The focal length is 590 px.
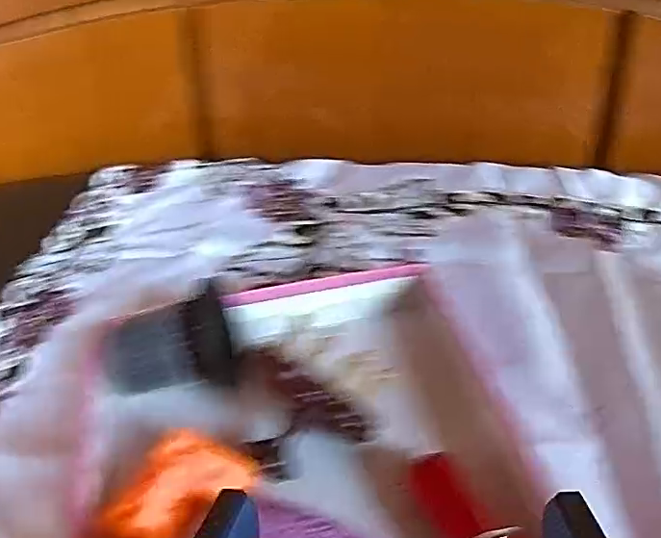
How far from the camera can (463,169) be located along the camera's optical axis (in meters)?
0.489

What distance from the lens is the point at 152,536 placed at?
218 mm

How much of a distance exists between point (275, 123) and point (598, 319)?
0.344 metres

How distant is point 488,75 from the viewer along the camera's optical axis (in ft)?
1.645

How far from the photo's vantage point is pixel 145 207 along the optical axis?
467 mm

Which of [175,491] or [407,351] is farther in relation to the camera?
[407,351]

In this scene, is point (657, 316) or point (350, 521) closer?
point (350, 521)

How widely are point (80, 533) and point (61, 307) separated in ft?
0.658

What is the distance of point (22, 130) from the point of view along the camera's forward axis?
21.77 inches

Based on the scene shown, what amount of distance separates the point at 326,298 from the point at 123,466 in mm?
141

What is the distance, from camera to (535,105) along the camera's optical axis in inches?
20.20

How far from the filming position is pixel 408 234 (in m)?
0.407

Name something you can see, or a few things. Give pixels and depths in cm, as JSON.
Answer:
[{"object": "pink-rimmed tray", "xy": [326, 291], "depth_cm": 32.7}, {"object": "red block", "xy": [472, 530], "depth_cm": 20.4}]

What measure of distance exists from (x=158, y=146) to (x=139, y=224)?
14.7 cm

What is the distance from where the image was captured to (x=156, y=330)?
278 mm

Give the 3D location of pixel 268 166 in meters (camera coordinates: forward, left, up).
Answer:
(0.511, 0.054, 0.089)

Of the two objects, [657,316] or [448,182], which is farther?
[448,182]

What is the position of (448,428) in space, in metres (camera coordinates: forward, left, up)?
(0.269, -0.056, -0.075)
